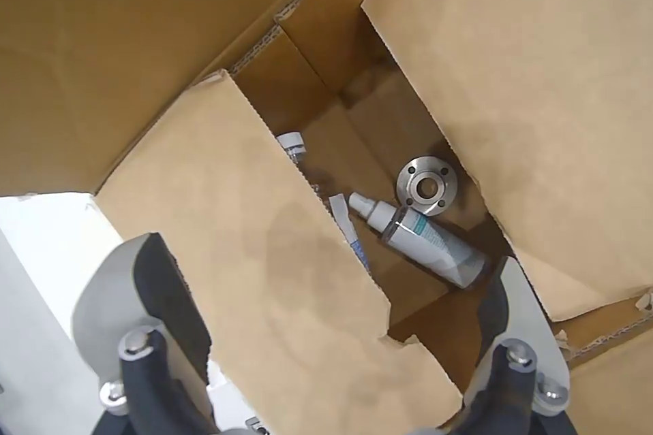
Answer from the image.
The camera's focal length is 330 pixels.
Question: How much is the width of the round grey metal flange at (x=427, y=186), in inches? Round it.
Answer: Around 2in, I'd say.

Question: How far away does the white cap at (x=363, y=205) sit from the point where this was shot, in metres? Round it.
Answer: It's roughly 0.30m from the lens.

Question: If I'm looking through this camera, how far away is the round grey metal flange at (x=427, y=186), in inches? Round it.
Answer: 12in.

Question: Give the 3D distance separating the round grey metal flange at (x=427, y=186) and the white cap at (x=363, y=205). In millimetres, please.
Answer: approx 59mm

